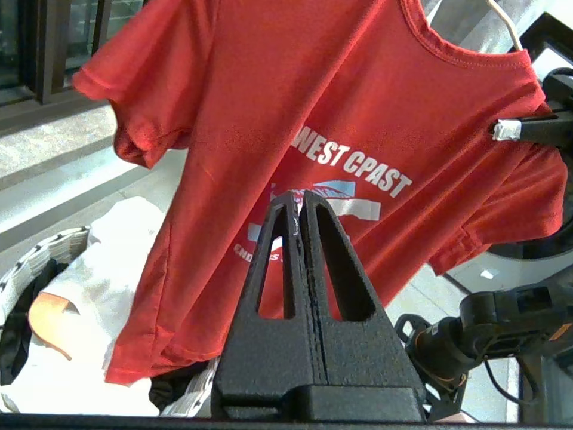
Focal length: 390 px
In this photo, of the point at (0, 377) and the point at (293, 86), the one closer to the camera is the point at (293, 86).
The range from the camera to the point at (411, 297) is one hundred fifty centimetres.
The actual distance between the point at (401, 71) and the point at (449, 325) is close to forty-five centimetres.
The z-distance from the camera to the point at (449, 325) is sixty-four centimetres.
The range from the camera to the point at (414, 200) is forty centimetres.
